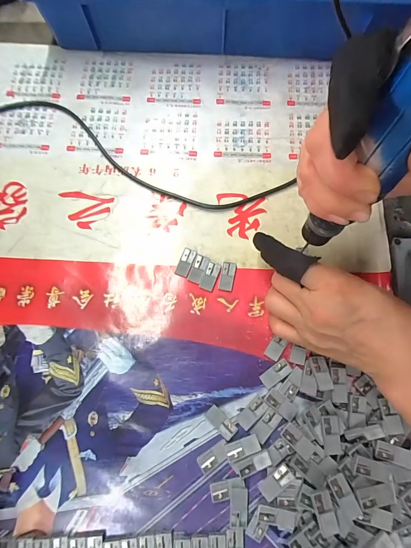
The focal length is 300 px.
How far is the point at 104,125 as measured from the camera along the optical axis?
34.6 cm

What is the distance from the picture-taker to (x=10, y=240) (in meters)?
0.304

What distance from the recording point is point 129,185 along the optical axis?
0.324 metres

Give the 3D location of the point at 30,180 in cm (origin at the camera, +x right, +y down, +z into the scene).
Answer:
(-18.8, -10.0, 32.6)

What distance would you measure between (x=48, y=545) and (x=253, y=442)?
0.176 meters

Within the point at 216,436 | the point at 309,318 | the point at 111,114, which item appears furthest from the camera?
the point at 111,114

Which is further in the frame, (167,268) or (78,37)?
(78,37)

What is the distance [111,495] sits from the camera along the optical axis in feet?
0.806

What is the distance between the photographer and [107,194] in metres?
0.321

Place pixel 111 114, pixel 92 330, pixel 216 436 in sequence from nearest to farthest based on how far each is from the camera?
pixel 216 436, pixel 92 330, pixel 111 114

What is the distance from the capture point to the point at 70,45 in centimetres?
37.1

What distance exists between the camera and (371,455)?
239 millimetres

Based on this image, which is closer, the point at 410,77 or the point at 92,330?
the point at 410,77

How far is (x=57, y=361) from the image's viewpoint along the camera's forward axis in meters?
0.274

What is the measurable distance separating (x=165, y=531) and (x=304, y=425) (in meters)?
0.137

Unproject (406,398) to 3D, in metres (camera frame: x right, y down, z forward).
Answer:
(0.143, 0.088, 0.216)

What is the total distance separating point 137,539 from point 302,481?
136 millimetres

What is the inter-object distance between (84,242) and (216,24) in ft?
0.892

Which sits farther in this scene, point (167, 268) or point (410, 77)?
point (167, 268)

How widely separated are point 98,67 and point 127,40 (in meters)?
0.047

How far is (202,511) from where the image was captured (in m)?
0.241

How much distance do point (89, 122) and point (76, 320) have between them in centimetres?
22.7

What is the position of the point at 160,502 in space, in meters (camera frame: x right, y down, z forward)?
(-0.036, 0.183, 0.243)
